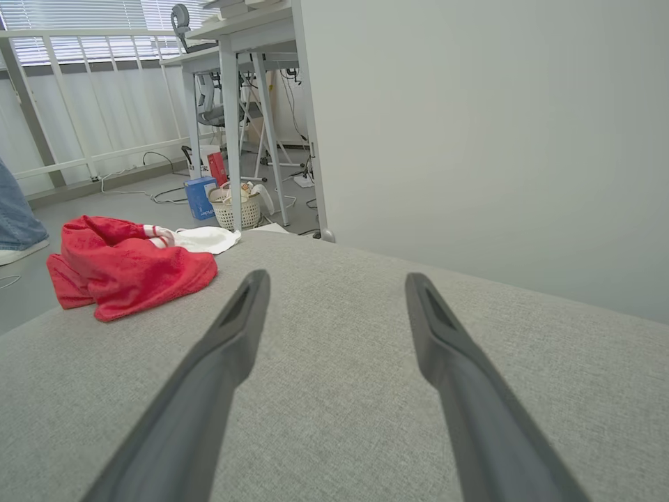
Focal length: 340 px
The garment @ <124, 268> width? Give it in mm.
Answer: 135 millimeters
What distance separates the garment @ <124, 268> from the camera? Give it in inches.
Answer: 13.5 inches
